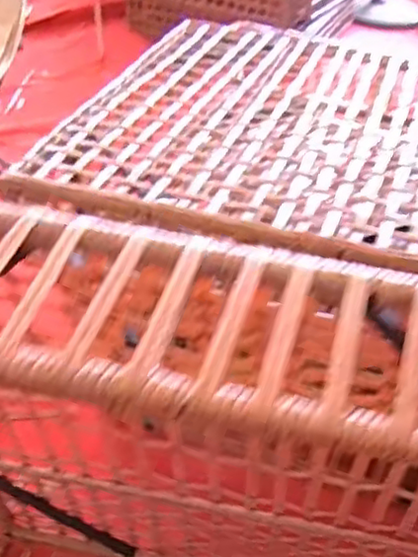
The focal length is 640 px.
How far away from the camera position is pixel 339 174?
0.833 m

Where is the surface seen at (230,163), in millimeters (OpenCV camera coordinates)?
(32, -145, 853)

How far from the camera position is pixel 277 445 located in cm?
60.3

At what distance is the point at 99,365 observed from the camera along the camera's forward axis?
0.355 meters

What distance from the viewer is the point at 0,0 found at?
4.551 feet

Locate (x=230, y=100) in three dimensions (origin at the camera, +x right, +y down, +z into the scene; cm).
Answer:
(3.7, -26.2, 100.4)

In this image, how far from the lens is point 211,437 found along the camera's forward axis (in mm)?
623

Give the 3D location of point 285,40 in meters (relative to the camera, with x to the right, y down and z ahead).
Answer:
(0.141, -0.415, 1.189)

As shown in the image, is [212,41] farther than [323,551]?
Yes

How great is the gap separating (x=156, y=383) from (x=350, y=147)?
0.629 m

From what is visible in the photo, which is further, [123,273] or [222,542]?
[222,542]

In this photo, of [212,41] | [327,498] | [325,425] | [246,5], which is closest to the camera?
[325,425]

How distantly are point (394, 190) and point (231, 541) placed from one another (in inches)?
19.44

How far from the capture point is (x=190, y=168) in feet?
2.767

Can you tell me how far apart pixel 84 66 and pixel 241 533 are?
5.898 ft

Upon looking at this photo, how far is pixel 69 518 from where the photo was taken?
0.849 meters

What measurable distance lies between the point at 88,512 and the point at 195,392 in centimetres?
53.9

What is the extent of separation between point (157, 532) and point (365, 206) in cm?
49.7

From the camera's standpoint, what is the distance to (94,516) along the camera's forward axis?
0.818 m

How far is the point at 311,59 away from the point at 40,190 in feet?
1.864

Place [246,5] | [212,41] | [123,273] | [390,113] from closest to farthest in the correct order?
[123,273] < [390,113] < [212,41] < [246,5]

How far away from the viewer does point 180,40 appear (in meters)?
1.193

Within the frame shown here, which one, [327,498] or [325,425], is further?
[327,498]
